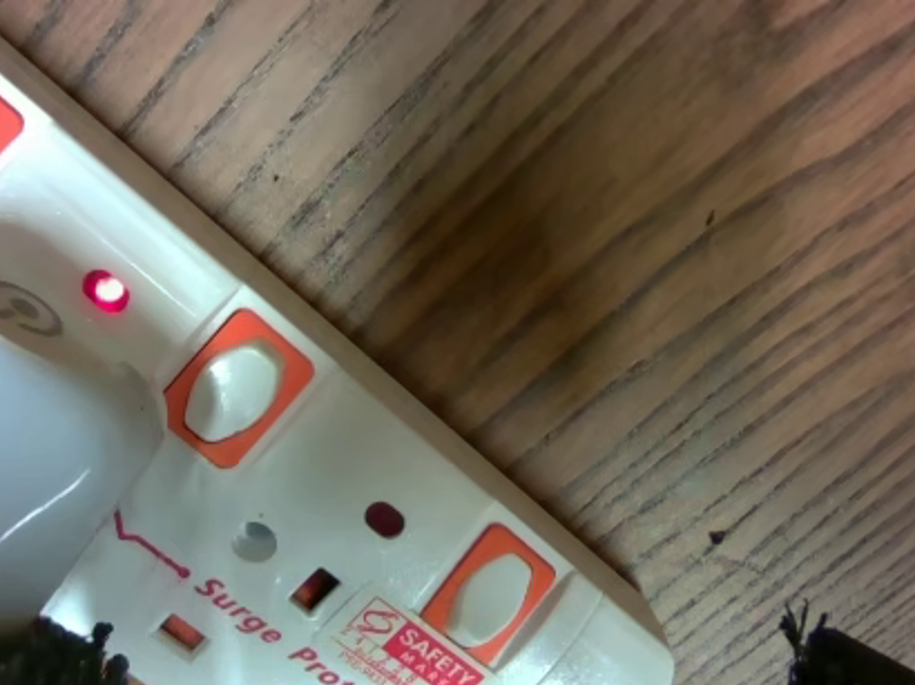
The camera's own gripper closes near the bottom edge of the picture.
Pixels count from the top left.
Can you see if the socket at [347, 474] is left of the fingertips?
yes
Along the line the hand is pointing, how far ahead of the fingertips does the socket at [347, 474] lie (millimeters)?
Around 28 mm forward.
